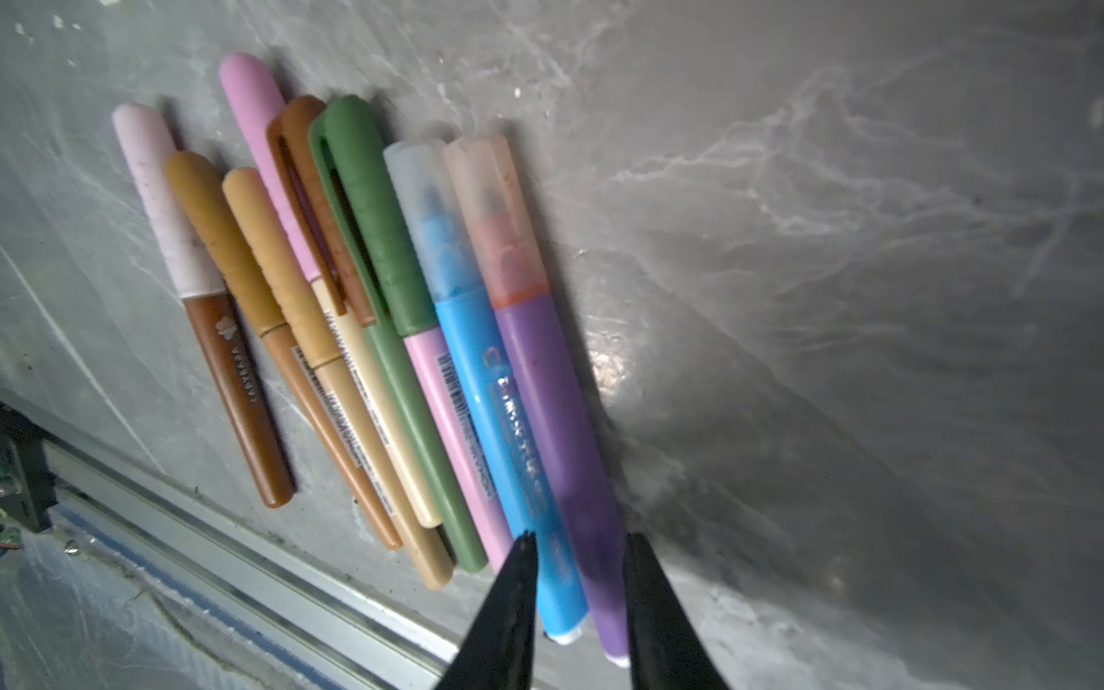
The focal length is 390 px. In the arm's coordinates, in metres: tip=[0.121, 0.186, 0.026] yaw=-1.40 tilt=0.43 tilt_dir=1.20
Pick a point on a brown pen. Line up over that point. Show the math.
Brown pen: at (190, 171)
Where the gripper would land: (583, 532)
Offset right in the image ≈ -0.130 m
Offset up in the image ≈ 0.088 m
Image right, in the arm's axes = (cos(yaw), sin(yaw)) = (cos(-1.40), sin(-1.40)) = (0.170, -0.985)
Image up, in the arm's axes = (-sin(yaw), cos(yaw)) = (0.985, 0.170)
Move = offset right × image right + offset up × image up = -0.130 × (0.170, -0.985) + 0.088 × (0.985, 0.170) = (0.065, 0.143) m
Target = tip + move = (0.121, 0.186) + (0.065, 0.143) = (0.186, 0.329) m
Length of the move = √(0.065² + 0.143²) = 0.157 m
Lined up before moving (within 0.02 m)? 0.157 ≥ 0.02, so no
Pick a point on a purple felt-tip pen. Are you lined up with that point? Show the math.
Purple felt-tip pen: at (477, 156)
Where the gripper would land: (583, 532)
Offset right in the image ≈ -0.028 m
Offset up in the image ≈ 0.088 m
Image right, in the arm's axes = (cos(yaw), sin(yaw)) = (cos(-1.40), sin(-1.40)) = (0.170, -0.985)
Image up, in the arm's axes = (-sin(yaw), cos(yaw)) = (0.985, 0.170)
Move = offset right × image right + offset up × image up = -0.028 × (0.170, -0.985) + 0.088 × (0.985, 0.170) = (0.082, 0.043) m
Target = tip + move = (0.121, 0.186) + (0.082, 0.043) = (0.203, 0.229) m
Length of the move = √(0.082² + 0.043²) = 0.093 m
Lined up (within 0.02 m)? 0.093 ≥ 0.02, so no
